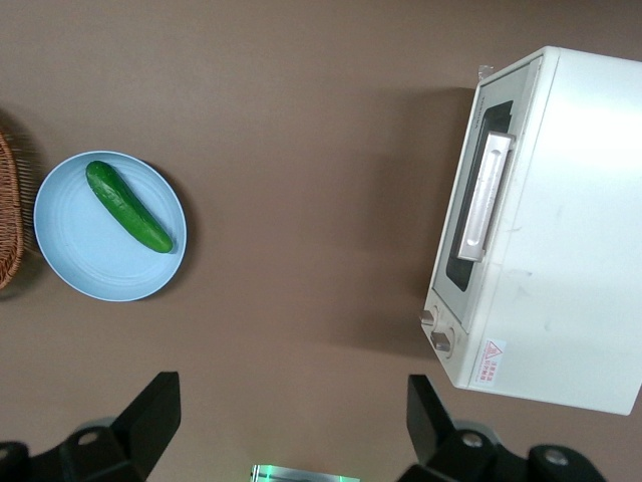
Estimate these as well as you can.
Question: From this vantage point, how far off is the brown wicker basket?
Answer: 0.569m

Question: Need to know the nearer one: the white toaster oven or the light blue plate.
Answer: the white toaster oven

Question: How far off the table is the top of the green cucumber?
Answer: 0.047m

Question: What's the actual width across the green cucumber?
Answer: 0.041m

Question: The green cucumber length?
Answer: 0.159m

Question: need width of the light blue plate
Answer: 0.226m

